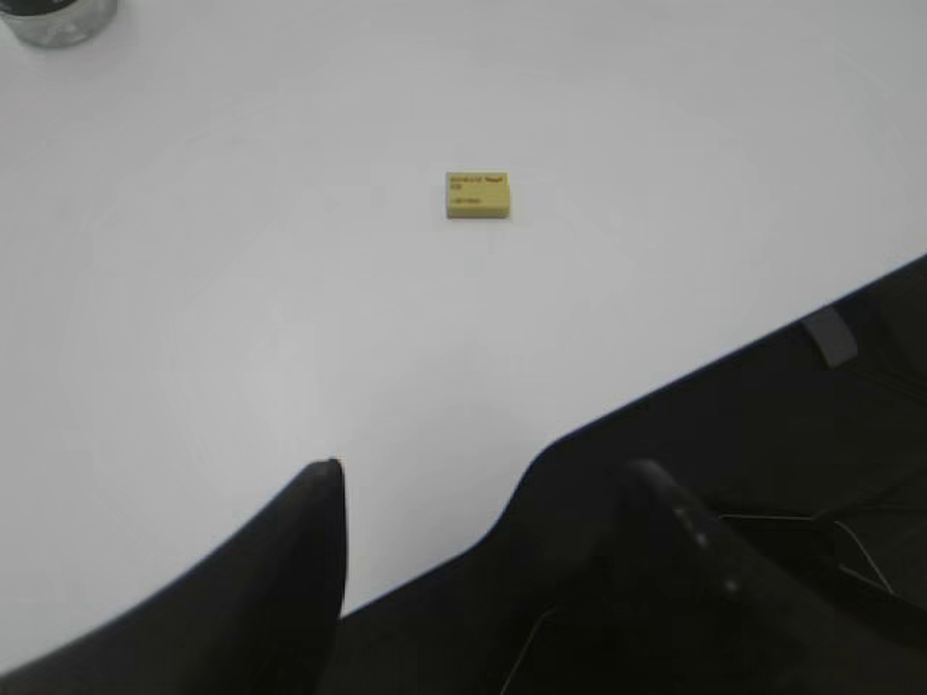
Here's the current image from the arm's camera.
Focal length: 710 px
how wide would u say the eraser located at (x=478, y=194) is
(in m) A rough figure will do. 0.03m
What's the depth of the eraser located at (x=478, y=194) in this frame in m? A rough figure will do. 0.36m
